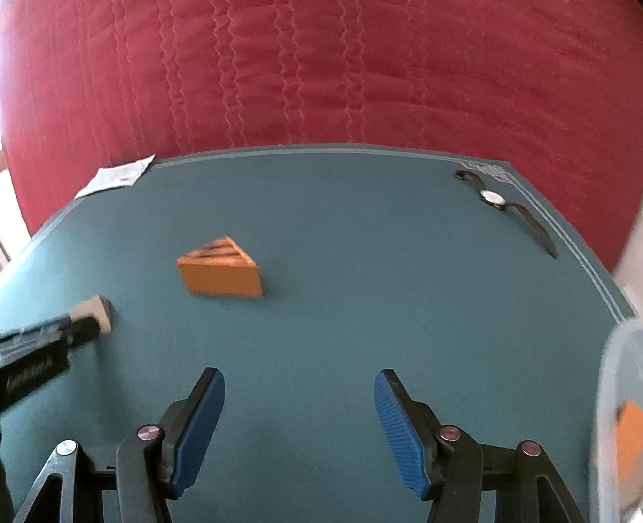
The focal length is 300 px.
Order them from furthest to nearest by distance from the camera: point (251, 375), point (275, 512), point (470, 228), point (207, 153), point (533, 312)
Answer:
point (207, 153) > point (470, 228) > point (533, 312) > point (251, 375) > point (275, 512)

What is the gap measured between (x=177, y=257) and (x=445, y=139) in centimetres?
44.3

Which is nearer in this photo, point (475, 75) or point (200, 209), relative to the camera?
point (200, 209)

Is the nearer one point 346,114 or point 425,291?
point 425,291

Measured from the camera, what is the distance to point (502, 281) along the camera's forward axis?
21.0 centimetres

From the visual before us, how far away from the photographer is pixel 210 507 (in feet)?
0.305

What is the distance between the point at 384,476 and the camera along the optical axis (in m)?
0.108

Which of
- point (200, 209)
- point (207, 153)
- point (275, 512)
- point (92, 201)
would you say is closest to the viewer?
point (275, 512)

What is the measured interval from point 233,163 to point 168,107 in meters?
0.194

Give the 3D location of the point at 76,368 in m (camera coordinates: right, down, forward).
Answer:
(-0.169, 0.069, 0.146)

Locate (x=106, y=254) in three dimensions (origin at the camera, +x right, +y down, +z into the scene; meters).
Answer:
(-0.221, -0.014, 0.253)

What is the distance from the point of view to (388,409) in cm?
9.4

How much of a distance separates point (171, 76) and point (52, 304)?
418mm

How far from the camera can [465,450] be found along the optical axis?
2.43 inches

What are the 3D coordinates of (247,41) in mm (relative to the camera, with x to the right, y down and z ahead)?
(-107, -358, 377)

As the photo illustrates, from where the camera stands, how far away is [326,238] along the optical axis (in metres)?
0.253

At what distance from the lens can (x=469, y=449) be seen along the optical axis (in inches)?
2.45

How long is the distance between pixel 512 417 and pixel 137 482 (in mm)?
172

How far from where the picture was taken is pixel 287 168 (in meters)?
0.384

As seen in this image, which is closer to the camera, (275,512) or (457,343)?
(275,512)

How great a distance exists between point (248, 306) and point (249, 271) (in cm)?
2.5

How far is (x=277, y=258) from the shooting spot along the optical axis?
233 mm

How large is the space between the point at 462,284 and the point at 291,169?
25.9cm
